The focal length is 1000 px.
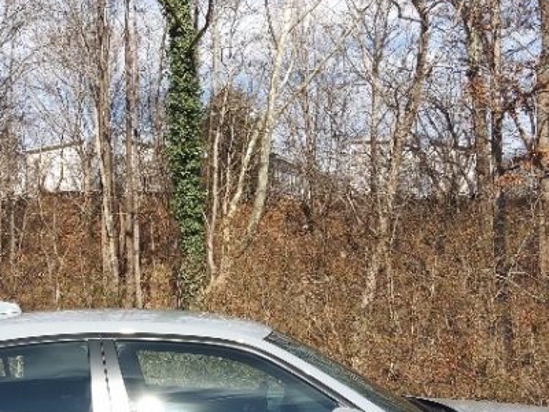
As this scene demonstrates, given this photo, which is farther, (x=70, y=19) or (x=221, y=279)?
(x=70, y=19)

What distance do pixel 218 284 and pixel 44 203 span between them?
1020 centimetres

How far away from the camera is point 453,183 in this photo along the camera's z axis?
2406 centimetres

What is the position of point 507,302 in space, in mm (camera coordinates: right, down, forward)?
(2957, 1251, 13202)

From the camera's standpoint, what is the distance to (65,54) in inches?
951

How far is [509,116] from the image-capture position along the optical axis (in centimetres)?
2438

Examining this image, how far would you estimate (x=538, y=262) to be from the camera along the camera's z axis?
16630 millimetres

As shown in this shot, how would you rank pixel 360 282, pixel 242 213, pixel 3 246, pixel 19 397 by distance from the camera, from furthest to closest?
pixel 242 213 > pixel 3 246 > pixel 360 282 > pixel 19 397

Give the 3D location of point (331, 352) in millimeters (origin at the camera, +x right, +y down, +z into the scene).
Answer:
(728, 1899, 13065)

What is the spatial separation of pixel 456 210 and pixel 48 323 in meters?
18.6

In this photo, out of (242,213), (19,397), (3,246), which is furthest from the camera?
(242,213)

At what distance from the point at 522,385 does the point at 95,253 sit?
49.4 feet

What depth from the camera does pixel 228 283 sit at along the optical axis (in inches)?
666

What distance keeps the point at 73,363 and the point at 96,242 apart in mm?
21640

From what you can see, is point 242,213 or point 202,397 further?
point 242,213

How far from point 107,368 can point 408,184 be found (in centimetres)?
1945

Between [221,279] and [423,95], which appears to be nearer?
[221,279]

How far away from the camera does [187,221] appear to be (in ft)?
61.2

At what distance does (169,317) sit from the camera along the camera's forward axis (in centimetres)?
458

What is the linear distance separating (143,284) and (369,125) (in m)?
6.95

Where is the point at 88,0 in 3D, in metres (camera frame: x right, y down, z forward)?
(-4.51, -4.96, 24.16)

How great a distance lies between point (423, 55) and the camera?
2368 cm

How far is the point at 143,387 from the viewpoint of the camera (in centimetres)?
411
